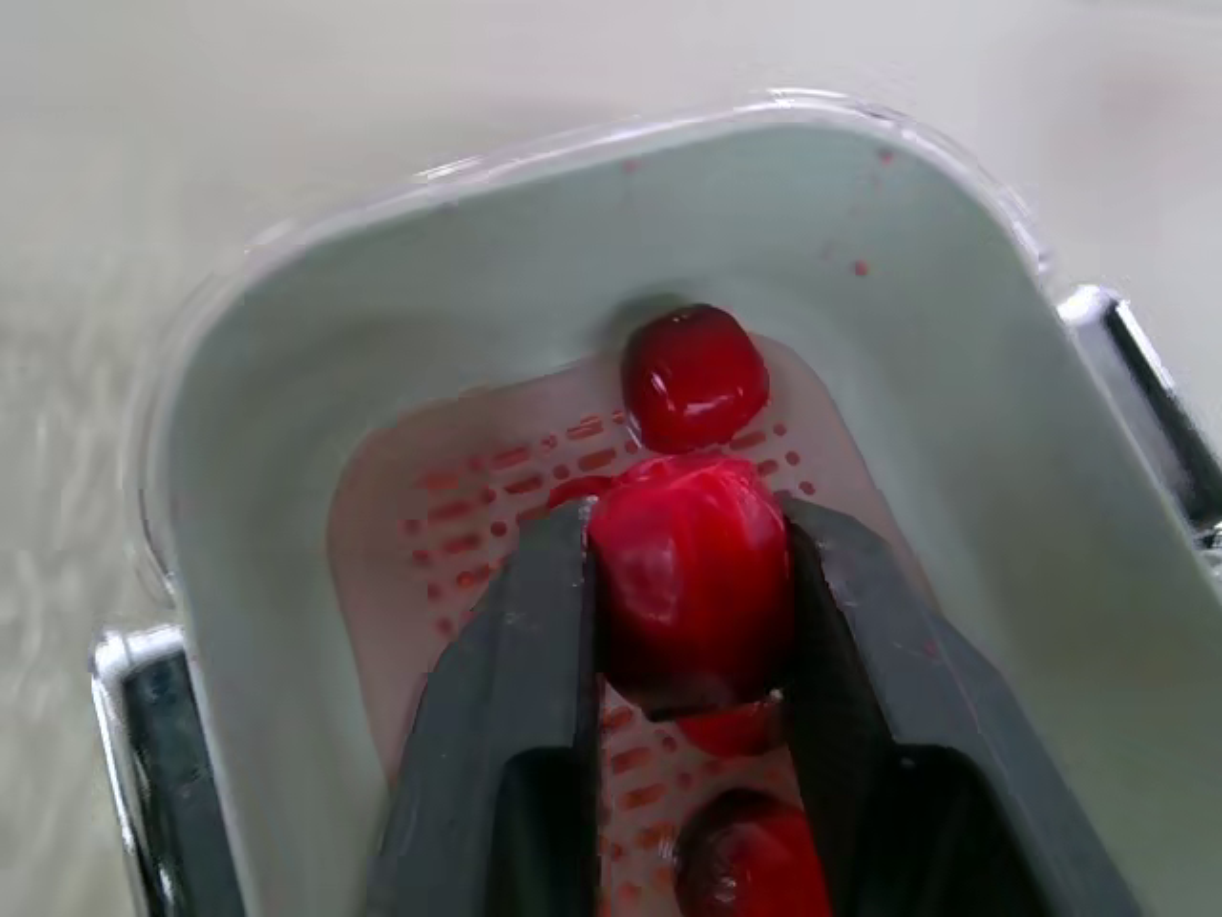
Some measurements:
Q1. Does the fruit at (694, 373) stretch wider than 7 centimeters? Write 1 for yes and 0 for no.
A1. 0

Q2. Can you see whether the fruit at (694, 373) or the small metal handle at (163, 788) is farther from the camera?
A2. the fruit

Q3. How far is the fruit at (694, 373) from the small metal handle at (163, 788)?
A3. around 11.6 centimeters

